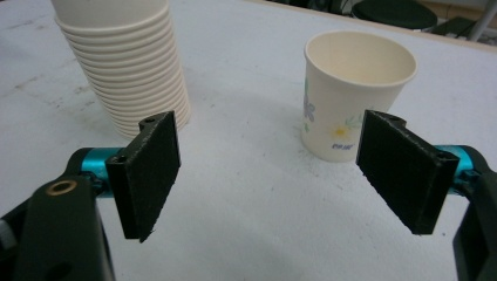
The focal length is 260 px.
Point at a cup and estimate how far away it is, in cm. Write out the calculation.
Position in the image: (353, 93)
Endpoints: (304, 95), (395, 99)
Size in pixels = √((395 - 304)² + (99 - 95)²) = 91 px
True size ≈ 5.7 cm
Depth = focal length · true size / size in pixels = 260 · 5.7 / 91 = 16.3 cm
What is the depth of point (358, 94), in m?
0.150
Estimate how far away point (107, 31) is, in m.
0.152
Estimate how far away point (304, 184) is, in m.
0.191
